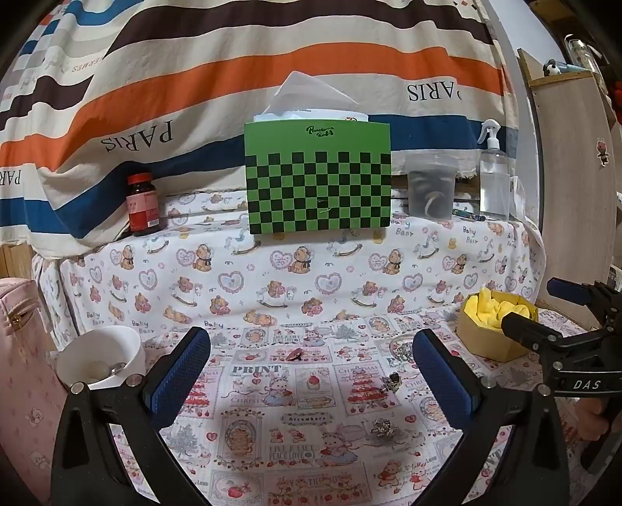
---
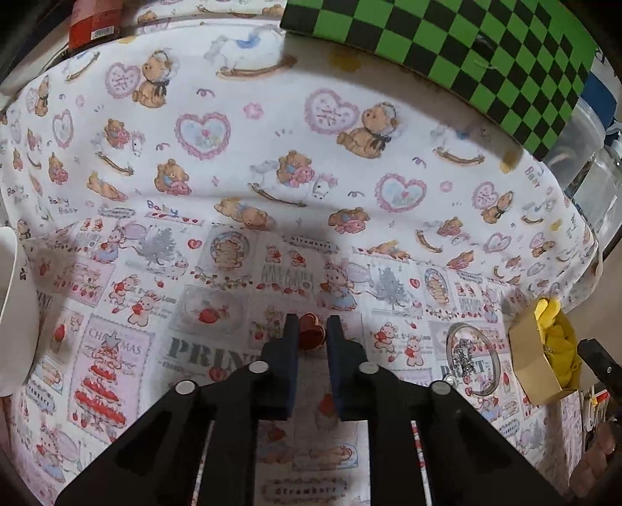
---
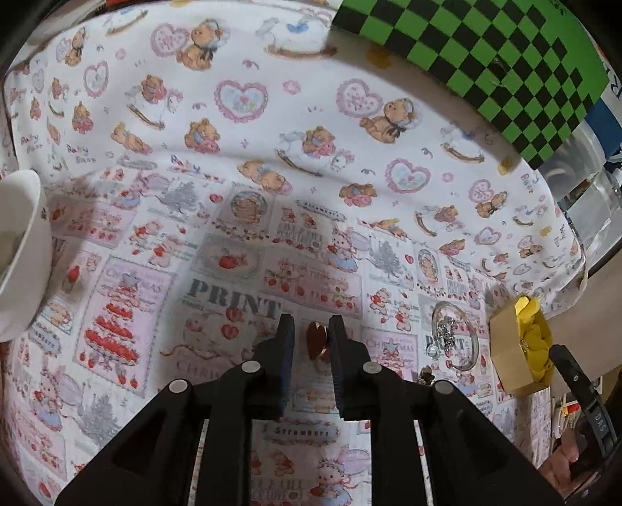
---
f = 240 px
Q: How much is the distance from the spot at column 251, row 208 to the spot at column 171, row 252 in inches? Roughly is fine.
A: I get 3 inches.
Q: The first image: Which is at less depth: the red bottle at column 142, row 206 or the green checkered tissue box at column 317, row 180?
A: The green checkered tissue box is in front.
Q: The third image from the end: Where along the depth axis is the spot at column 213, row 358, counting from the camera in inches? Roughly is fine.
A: I'd say 10 inches.
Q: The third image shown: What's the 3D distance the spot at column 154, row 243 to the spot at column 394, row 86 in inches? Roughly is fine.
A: Straight line: 7 inches.
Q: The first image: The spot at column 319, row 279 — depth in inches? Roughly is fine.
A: About 13 inches from the camera.
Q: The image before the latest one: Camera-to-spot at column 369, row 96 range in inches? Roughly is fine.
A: It's roughly 4 inches from the lens.
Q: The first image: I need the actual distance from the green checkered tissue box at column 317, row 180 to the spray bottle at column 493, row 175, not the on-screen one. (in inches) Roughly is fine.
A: That's roughly 15 inches.
